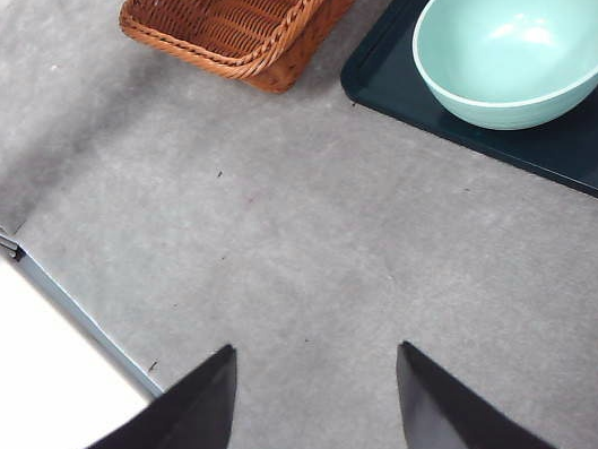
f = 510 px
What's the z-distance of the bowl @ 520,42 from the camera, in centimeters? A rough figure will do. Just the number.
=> 36
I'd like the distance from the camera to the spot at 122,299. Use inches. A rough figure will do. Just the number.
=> 16
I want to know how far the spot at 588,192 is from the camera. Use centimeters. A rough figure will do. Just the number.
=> 30
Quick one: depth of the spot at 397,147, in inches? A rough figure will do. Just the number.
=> 15
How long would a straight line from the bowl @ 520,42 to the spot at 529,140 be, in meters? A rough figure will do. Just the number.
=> 0.08
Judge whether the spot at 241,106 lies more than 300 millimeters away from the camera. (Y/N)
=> Y
